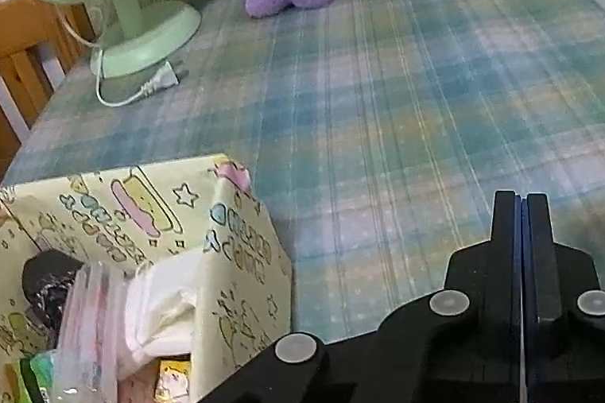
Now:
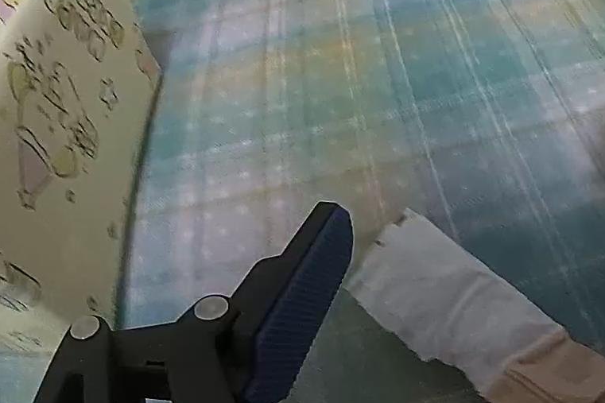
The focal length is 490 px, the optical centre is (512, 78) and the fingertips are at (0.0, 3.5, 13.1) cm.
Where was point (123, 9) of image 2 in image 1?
[265, 225]
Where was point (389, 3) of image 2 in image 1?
[490, 207]
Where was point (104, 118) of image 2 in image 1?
[273, 327]
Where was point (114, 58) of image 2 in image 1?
[269, 274]
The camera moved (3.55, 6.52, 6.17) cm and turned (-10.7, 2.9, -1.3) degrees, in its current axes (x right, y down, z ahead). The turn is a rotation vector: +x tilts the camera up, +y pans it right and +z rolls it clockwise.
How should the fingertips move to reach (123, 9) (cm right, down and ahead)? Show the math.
Match in image 1: (265, 225)
Lens distortion: too large to triangulate
Depth by eye ≈ 17.3 cm
Right of the camera ≈ -18.1 cm
Down from the camera ≈ -3.2 cm
Offset = (right, down, depth) - fingertips = (-18.1, -3.2, 17.3) - (0.0, 3.5, 13.1) = (-18.1, -6.7, 4.2) cm
Would the fingertips close on that exact spot? no
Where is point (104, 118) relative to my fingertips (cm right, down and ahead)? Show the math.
Match in image 1: (273, 327)
Lens distortion: too large to triangulate
Depth by eye ≈ 14.6 cm
Right of the camera ≈ -16.4 cm
Down from the camera ≈ 1.6 cm
Offset = (right, down, depth) - fingertips = (-16.4, 1.6, 14.6) - (0.0, 3.5, 13.1) = (-16.4, -1.9, 1.5) cm
Would the fingertips close on that exact spot? no
